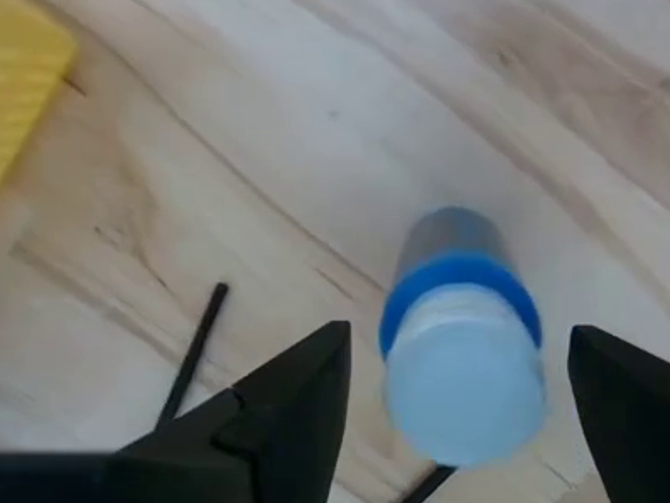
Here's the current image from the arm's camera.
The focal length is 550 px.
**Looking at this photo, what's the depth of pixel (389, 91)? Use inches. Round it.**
Roughly 7 inches from the viewpoint.

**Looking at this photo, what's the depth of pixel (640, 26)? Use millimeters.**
Pixel (640, 26) sits about 156 millimeters away.

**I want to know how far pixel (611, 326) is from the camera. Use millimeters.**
177 millimeters or so.

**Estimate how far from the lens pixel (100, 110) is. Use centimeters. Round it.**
Pixel (100, 110) sits about 20 centimeters away.

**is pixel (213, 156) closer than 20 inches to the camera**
Yep

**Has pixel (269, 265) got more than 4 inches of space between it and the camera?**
Yep

